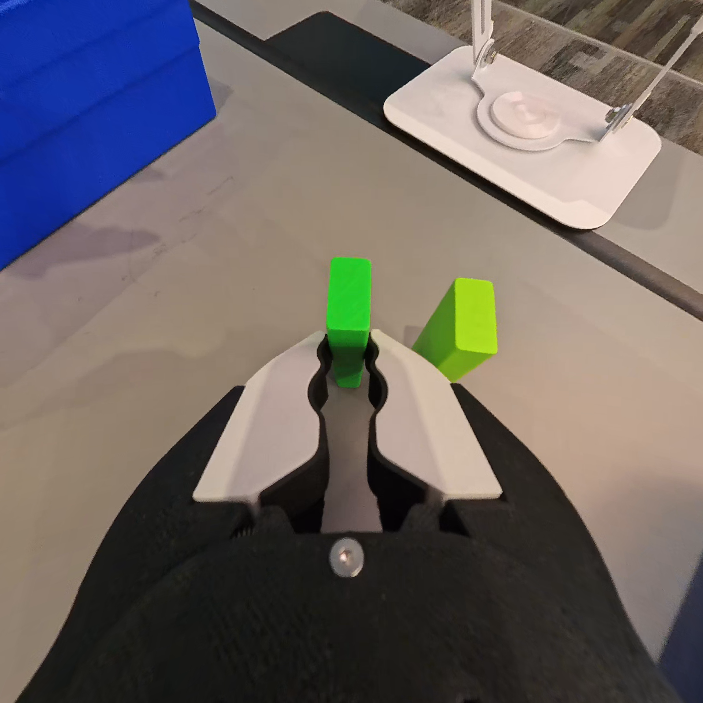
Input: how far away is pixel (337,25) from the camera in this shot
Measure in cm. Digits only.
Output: 33.7
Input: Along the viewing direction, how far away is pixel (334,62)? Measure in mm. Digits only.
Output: 311
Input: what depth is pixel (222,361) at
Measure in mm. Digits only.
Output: 190
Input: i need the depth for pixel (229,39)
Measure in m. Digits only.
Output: 0.320
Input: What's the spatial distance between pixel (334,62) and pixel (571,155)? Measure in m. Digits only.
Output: 0.255
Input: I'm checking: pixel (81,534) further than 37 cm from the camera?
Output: no
